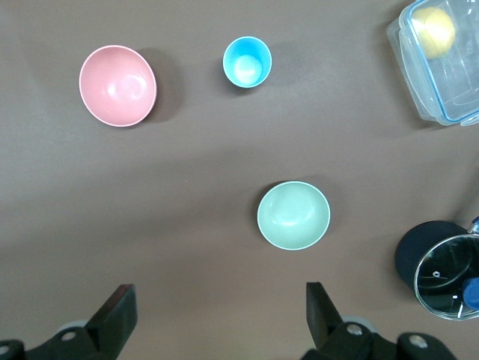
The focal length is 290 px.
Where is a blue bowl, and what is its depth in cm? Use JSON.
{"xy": [247, 58], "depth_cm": 51.6}
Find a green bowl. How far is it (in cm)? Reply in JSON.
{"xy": [293, 210], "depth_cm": 58.2}
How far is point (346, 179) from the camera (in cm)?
57.0
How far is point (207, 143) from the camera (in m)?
0.56
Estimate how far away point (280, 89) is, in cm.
53.5
